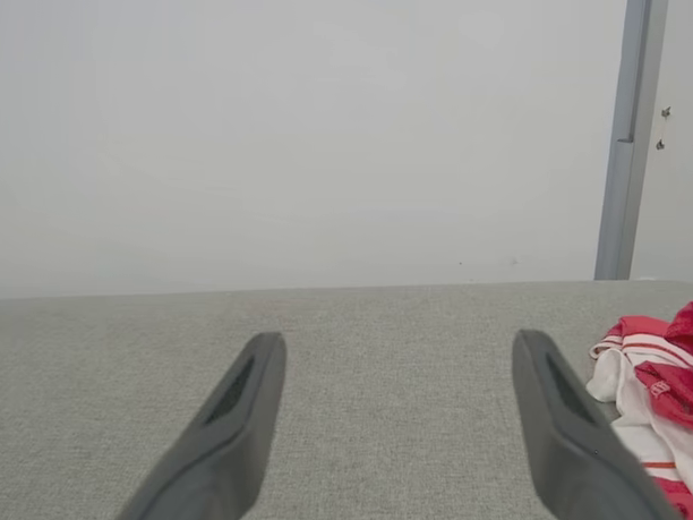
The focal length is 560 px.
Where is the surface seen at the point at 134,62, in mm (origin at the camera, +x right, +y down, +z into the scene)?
(-224, -209, 603)

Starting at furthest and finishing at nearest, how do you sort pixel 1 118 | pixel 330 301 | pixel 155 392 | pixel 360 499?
pixel 1 118
pixel 330 301
pixel 155 392
pixel 360 499

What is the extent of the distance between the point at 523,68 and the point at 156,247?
472 millimetres

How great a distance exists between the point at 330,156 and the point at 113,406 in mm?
372

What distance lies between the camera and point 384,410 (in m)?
0.329

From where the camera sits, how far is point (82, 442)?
1.068 feet

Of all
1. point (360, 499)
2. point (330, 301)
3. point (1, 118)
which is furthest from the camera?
point (1, 118)

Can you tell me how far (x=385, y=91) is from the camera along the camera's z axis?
60.3 cm

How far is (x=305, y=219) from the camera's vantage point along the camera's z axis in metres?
0.669

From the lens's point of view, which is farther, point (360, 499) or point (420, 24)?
point (420, 24)

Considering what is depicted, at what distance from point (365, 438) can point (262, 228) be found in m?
0.406

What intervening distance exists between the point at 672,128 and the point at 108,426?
2.119 feet

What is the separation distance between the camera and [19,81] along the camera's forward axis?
61.6cm

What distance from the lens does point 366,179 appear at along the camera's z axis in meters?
0.645

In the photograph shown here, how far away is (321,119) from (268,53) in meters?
0.087

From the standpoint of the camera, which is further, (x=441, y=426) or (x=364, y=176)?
(x=364, y=176)

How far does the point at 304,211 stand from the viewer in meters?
0.664

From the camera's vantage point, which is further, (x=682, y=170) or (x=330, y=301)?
(x=682, y=170)

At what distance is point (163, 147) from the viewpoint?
0.640 m

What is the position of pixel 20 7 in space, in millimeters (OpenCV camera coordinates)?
(-335, -260, 585)

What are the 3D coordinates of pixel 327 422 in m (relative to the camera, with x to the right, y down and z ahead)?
(-0.010, 0.093, 0.323)

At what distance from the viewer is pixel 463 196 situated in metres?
0.647

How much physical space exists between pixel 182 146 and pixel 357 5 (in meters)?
0.247
